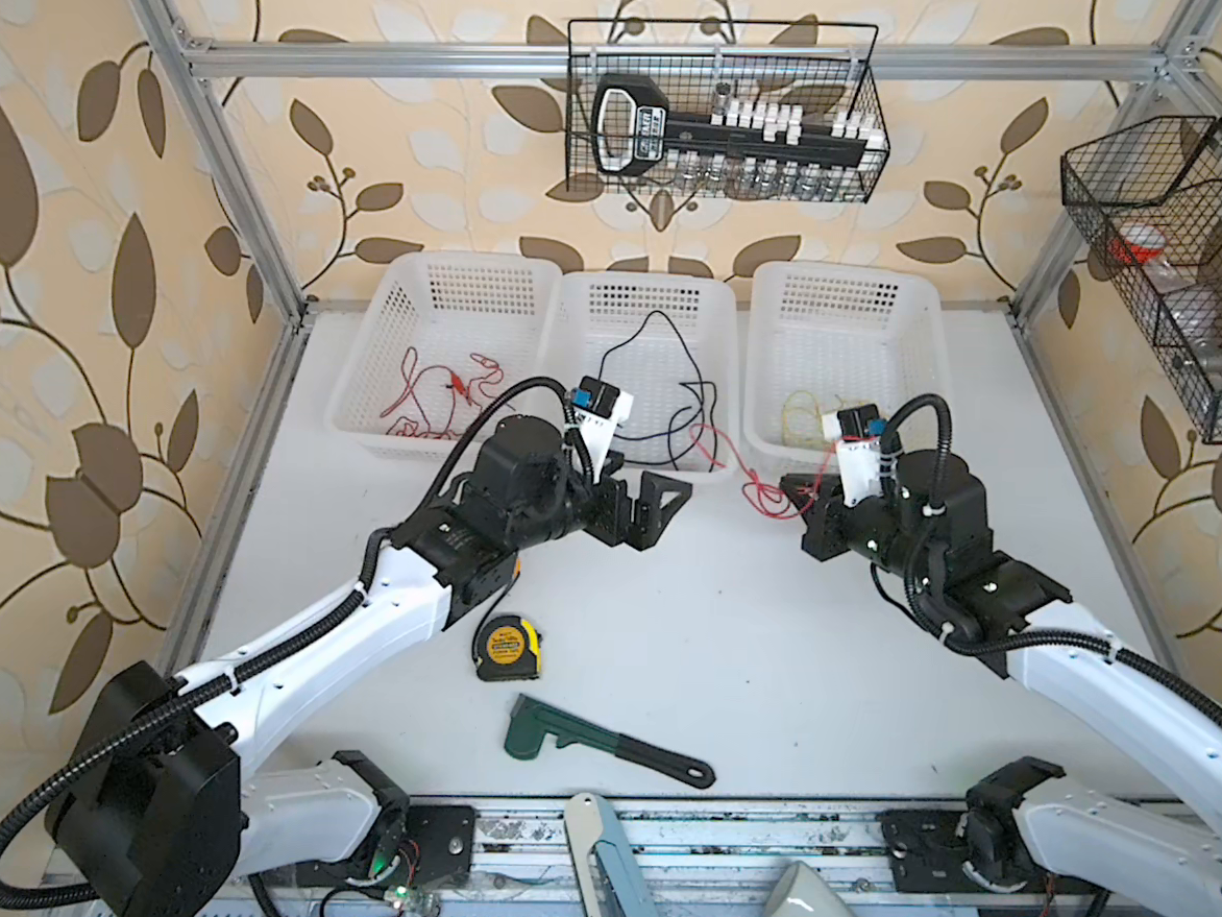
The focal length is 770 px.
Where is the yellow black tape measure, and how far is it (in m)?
(511, 648), 0.852 m
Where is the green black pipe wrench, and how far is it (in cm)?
(535, 723), 81.8 cm
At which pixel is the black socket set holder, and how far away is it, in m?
(635, 126), 0.853 m
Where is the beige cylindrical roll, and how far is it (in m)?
(799, 909), 0.671 m
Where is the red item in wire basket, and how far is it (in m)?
(1137, 245), 0.818 m
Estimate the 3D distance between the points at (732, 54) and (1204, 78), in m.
0.541
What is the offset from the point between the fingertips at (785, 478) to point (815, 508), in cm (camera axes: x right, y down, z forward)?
0.4, 1.5, -10.5
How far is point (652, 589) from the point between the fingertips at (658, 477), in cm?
21.7
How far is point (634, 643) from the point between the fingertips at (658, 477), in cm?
22.4
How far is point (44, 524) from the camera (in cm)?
74.1
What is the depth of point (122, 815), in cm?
43.4
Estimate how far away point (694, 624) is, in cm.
90.8
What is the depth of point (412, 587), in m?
0.547
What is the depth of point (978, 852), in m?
0.689
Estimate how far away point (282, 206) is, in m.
1.124
